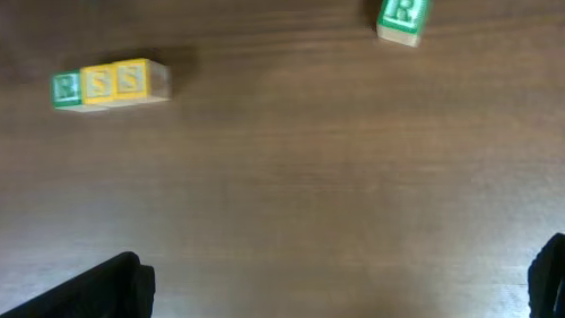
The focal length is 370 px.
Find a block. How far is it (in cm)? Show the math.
Location: (67, 91)
Opposite edges: (78, 71), (78, 111)
Size in pixels = 111 - 71 = 40 px
Physical size: about 3.4 cm
Distance from the camera = focal length * physical size / size in pixels = 370 * 3.4 / 40 = 31.4 cm
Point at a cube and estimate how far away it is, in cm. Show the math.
Location: (406, 7)
Opposite edges: (381, 9), (425, 22)
Size in pixels = sqrt((425 - 381)^2 + (22 - 9)^2) = 46 px
Physical size: about 3.3 cm
Distance from the camera = focal length * physical size / size in pixels = 370 * 3.3 / 46 = 26.5 cm
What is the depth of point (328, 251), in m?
0.300
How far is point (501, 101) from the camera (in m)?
0.280
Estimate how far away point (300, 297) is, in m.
0.303
